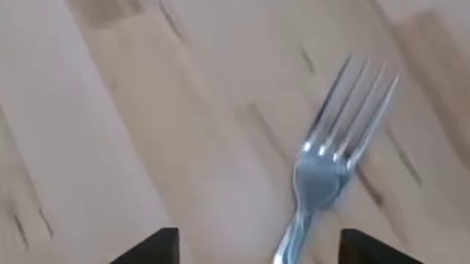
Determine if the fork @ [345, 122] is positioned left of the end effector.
nope
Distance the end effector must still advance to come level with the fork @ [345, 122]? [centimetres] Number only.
9.5
